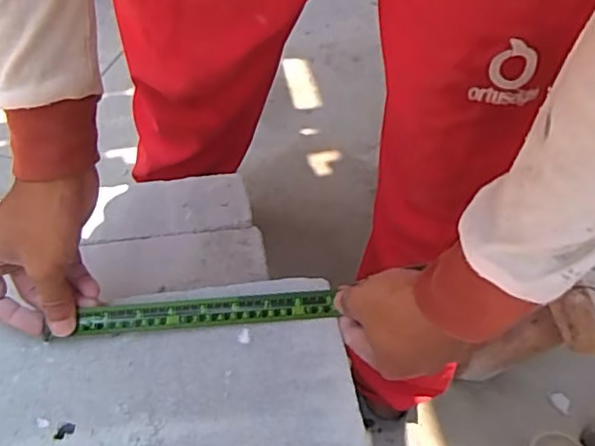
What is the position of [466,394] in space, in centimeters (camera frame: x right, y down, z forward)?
(25.1, 26.3, 93.3)

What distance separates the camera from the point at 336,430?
1.358 feet

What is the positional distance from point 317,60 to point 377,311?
104.8cm

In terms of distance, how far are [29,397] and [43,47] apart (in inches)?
9.73

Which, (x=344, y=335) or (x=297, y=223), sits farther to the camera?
(x=297, y=223)

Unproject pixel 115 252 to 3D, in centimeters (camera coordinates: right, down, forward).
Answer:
(-18.4, 3.0, 57.7)

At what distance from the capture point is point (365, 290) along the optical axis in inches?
15.88

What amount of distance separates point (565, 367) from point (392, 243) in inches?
18.37

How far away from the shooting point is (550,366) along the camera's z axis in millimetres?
954

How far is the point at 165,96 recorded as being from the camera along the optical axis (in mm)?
687

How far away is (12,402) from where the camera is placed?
15.91 inches

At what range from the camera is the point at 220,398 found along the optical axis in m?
0.421

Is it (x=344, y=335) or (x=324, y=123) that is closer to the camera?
(x=344, y=335)

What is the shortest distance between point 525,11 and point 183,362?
34.6 cm

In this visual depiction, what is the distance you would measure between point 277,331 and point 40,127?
0.751ft

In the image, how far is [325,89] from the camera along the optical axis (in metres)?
1.303

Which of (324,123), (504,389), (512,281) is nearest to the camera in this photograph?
(512,281)

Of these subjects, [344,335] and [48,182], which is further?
[344,335]

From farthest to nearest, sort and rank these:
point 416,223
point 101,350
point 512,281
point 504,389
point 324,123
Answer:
point 324,123, point 504,389, point 416,223, point 101,350, point 512,281

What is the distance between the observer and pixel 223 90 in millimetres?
683

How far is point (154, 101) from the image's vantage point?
2.279 feet

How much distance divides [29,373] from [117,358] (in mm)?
67

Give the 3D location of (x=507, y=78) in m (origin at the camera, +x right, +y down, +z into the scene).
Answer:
(0.157, -0.109, 0.495)
